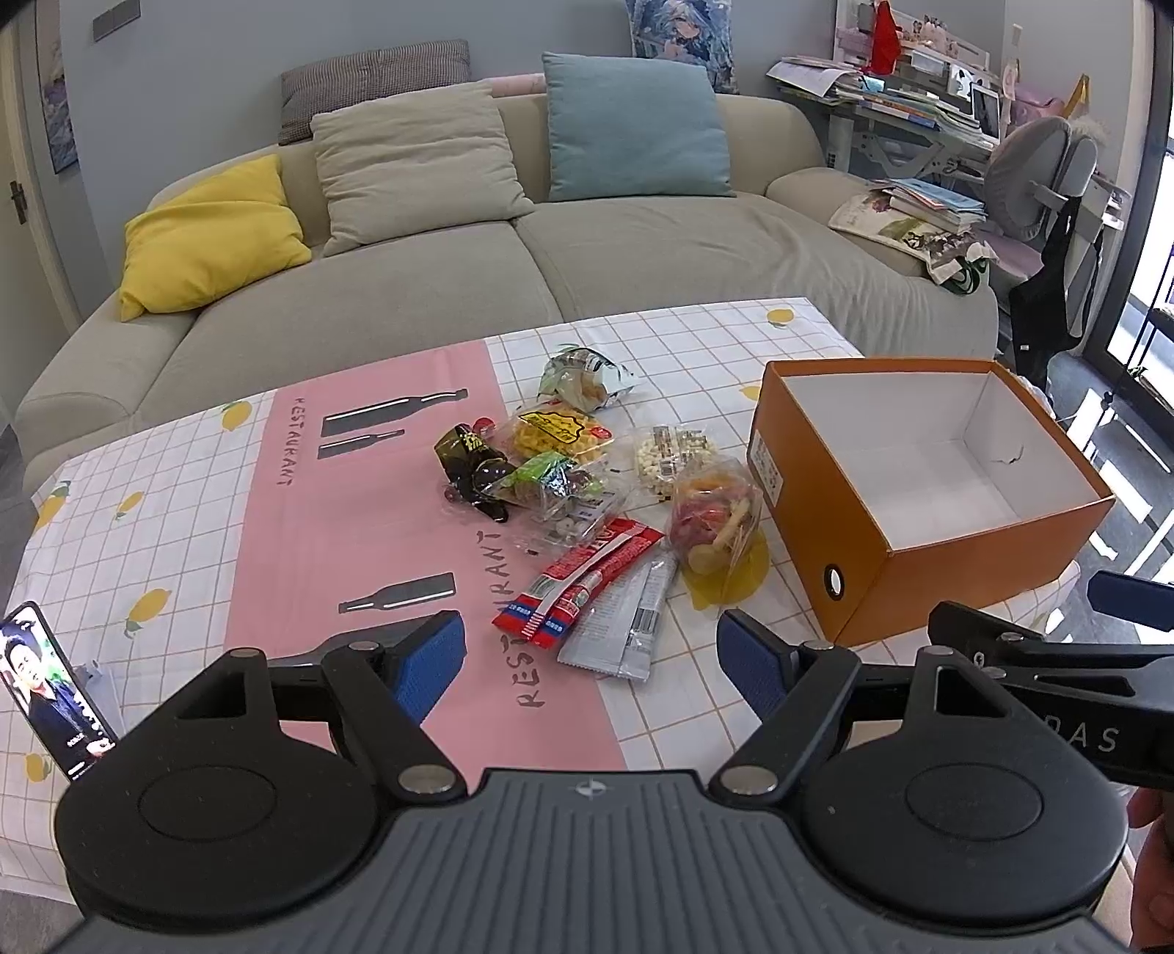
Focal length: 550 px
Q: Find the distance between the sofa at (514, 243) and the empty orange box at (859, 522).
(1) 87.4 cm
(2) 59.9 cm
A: (1) 87.4 cm
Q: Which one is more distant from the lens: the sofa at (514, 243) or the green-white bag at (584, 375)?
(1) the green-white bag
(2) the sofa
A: (2) the sofa
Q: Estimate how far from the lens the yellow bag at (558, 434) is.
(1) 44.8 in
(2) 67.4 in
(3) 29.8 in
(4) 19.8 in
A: (4) 19.8 in
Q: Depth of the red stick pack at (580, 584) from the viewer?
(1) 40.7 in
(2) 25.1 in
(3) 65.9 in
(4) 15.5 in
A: (4) 15.5 in
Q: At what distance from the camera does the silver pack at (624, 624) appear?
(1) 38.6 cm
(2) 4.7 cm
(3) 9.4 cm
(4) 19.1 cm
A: (1) 38.6 cm
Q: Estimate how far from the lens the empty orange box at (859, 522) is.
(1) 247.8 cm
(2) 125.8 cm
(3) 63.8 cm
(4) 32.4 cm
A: (4) 32.4 cm
